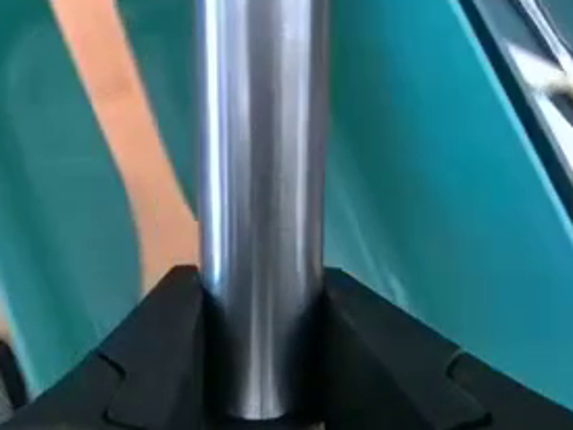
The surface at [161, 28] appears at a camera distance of 33.3 centimetres.
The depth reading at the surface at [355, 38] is 28.9 centimetres.
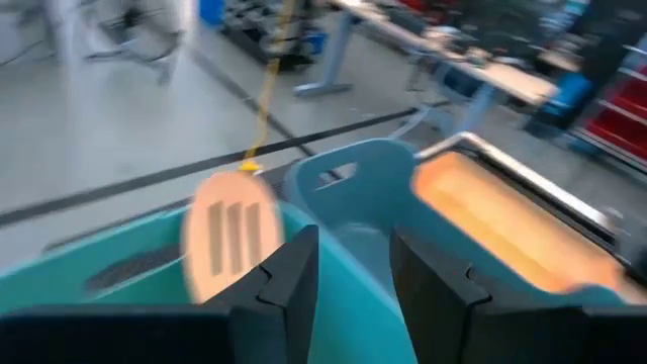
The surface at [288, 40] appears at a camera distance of 273.1 centimetres.
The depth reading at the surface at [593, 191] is 261.2 centimetres.
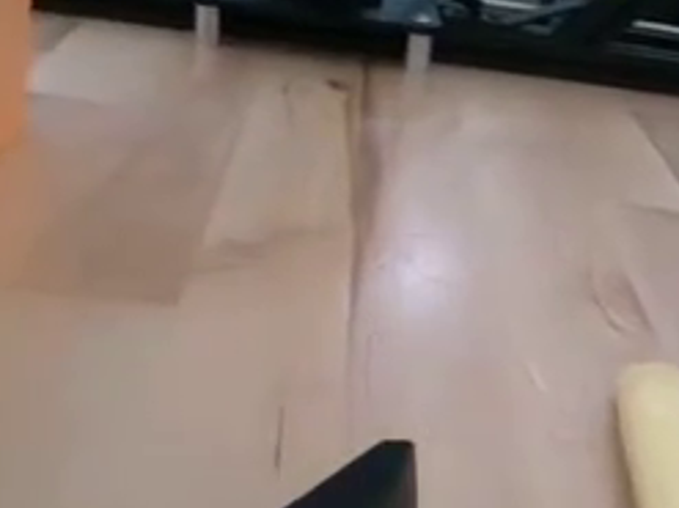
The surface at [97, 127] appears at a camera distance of 35.9 centimetres.
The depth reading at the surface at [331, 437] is 20.7 centimetres.
